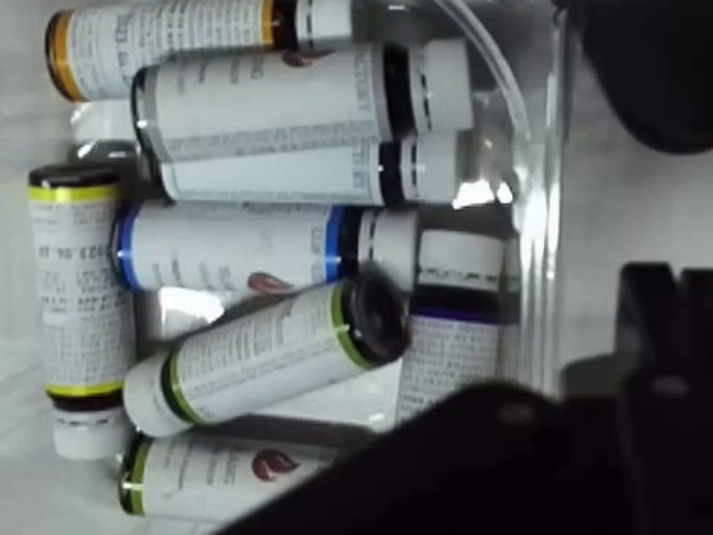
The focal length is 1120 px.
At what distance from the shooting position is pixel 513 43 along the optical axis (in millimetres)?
273

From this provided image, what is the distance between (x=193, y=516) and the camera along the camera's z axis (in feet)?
1.005

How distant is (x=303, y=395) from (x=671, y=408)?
18.4 cm

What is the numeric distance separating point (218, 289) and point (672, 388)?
0.180 metres

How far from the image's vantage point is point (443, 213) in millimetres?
281

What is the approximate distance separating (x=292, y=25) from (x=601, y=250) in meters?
0.098

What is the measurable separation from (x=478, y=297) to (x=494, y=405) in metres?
0.159

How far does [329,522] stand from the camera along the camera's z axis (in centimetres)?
10.4

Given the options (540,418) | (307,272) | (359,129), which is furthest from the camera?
(307,272)

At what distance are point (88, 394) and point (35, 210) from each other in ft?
0.166

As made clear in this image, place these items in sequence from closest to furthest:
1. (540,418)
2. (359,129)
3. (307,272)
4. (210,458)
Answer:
(540,418)
(359,129)
(307,272)
(210,458)

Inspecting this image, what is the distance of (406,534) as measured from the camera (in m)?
0.102

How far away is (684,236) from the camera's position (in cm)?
28.3

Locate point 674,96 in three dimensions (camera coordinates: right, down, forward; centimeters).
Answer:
(6.7, -3.6, 22.9)

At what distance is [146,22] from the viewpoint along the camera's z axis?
0.281m

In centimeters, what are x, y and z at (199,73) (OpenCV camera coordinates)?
(-3.6, -4.5, 26.3)

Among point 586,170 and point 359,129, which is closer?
point 359,129

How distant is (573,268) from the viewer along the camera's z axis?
290 mm

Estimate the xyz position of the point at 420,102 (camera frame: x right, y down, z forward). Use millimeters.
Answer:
(15, -38, 258)

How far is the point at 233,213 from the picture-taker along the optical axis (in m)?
0.285

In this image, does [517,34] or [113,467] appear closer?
[517,34]

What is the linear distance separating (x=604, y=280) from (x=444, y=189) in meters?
0.052
